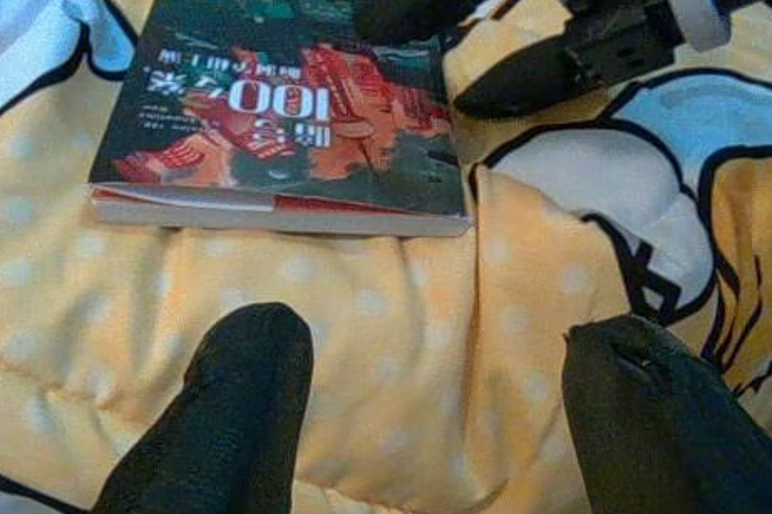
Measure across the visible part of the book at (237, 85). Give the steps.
Actual span ≈ 13.5 cm
Endpoints: (124, 80), (445, 96)
Apparent span = √((445 - 124)² + (96 - 80)²) = 321 px
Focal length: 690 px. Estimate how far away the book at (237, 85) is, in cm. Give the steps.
Depth = focal length · actual span / apparent span = 690 · 13.5 / 321 = 29.0 cm
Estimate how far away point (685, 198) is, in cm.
27.4
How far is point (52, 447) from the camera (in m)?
0.210
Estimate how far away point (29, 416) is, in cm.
21.0
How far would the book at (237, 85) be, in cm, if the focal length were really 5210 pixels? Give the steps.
Depth = focal length · actual span / apparent span = 5210 · 13.5 / 321 = 219.1 cm
